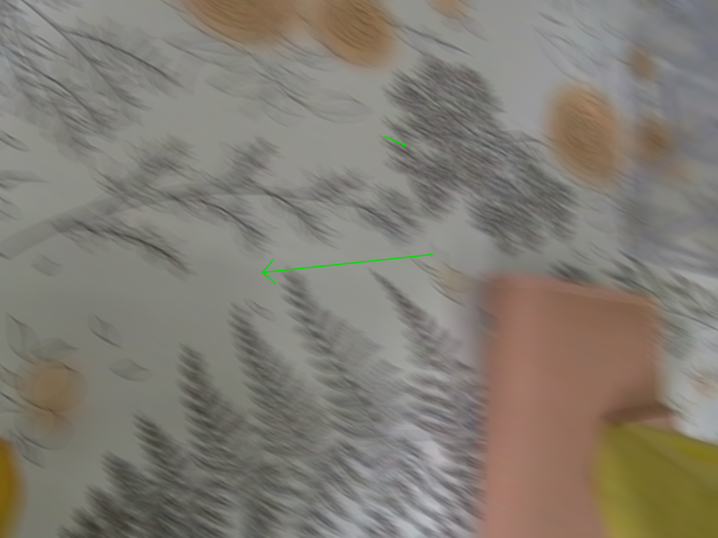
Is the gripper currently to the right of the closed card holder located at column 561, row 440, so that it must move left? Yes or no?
no
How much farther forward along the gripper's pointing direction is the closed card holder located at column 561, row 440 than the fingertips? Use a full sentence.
To be level with the closed card holder located at column 561, row 440, the gripper must still advance 2.5 in.
